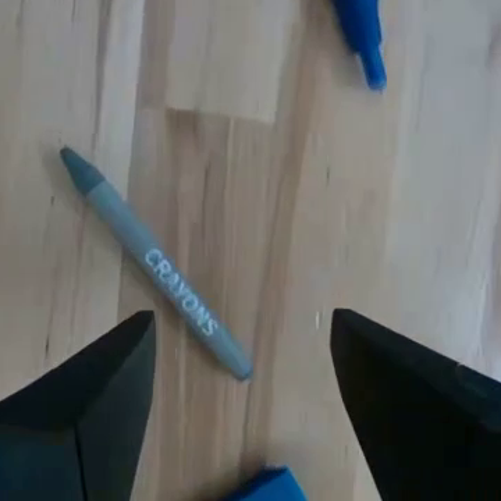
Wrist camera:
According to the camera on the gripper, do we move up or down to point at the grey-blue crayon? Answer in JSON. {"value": "up"}
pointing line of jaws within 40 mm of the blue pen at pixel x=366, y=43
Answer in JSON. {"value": false}
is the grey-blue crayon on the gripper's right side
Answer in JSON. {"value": false}
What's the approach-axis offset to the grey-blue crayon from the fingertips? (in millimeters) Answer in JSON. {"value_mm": 31}
